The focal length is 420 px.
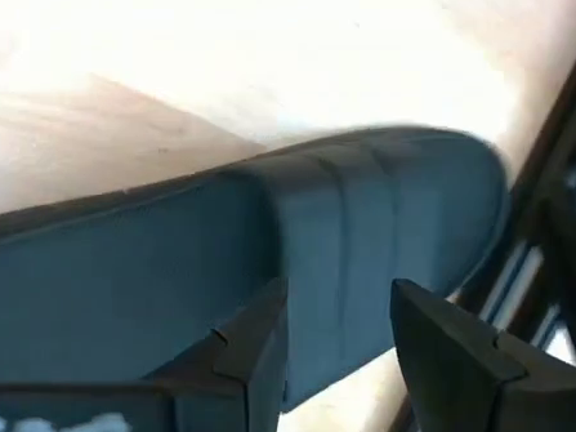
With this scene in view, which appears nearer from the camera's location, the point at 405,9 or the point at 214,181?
the point at 214,181

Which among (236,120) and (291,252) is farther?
(236,120)

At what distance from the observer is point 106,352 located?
0.161m

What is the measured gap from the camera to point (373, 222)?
17.4 centimetres

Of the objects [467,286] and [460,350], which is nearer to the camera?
[460,350]

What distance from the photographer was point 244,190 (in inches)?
6.44

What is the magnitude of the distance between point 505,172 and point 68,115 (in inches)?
8.51

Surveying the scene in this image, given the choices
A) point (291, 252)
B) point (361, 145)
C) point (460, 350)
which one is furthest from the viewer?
point (361, 145)

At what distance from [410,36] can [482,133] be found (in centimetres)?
7.2

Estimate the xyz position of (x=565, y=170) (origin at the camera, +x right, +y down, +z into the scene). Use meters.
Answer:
(0.149, -0.024, 0.219)

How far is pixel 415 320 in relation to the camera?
85mm

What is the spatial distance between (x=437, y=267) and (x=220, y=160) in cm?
11.6

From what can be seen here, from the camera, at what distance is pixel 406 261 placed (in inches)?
7.48

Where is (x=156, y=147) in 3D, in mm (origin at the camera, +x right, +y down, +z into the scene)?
(-56, -29, 179)

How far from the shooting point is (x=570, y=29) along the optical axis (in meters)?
0.236

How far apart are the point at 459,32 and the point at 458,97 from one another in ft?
0.106

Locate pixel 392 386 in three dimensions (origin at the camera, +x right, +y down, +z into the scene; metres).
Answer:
(0.068, 0.111, 0.268)

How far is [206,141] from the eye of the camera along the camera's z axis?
0.185 metres

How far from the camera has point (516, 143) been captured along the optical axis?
0.799ft

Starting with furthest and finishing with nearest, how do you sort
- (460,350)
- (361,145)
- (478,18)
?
(478,18)
(361,145)
(460,350)

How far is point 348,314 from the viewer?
180 mm

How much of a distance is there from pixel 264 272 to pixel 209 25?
0.104 m

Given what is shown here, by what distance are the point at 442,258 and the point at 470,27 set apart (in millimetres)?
121
